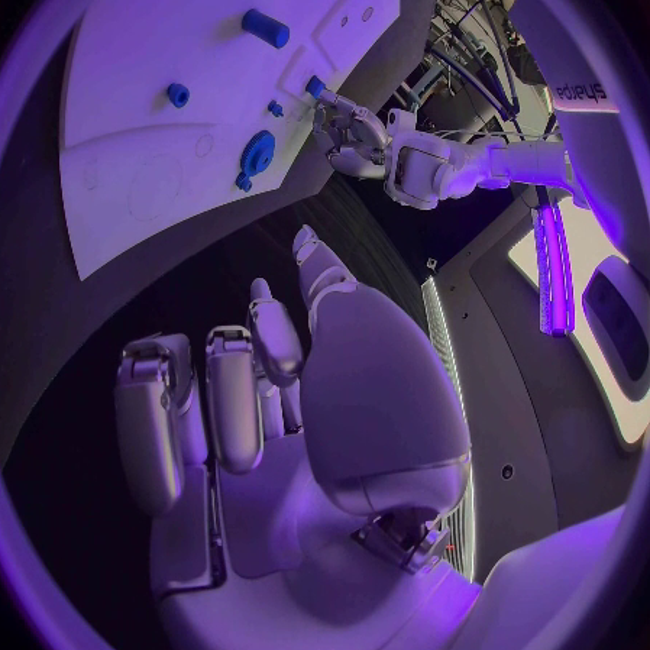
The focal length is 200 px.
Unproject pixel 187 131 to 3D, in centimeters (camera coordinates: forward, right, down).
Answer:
(11.7, -12.5, -14.3)

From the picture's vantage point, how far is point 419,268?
106.59 inches

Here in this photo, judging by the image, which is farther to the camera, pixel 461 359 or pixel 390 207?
pixel 390 207

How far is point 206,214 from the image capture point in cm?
24.9

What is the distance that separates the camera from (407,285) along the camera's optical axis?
2.282 m

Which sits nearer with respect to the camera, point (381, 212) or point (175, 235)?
point (175, 235)

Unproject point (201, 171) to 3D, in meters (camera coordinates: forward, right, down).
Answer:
(0.172, -0.142, -0.143)

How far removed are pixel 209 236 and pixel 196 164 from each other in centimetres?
15.3

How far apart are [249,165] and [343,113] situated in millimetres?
153

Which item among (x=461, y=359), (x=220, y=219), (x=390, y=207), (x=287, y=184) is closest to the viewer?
(x=220, y=219)

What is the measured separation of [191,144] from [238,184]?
0.117 m

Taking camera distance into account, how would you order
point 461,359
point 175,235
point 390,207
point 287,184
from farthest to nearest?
point 390,207
point 461,359
point 287,184
point 175,235

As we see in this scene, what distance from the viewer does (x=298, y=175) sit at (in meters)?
0.454

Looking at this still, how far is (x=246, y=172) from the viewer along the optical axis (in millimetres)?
234

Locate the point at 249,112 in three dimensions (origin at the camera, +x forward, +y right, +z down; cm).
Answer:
(16.4, -8.5, -19.8)

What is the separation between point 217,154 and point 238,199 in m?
0.113

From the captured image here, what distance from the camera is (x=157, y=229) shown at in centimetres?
16.6

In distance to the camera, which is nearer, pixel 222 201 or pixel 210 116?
pixel 210 116

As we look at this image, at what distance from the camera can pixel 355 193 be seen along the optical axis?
2.308 m

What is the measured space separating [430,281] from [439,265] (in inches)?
10.24

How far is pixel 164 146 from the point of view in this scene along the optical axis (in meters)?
0.108

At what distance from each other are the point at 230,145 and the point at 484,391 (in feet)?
6.824

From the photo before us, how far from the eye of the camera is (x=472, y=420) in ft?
4.448
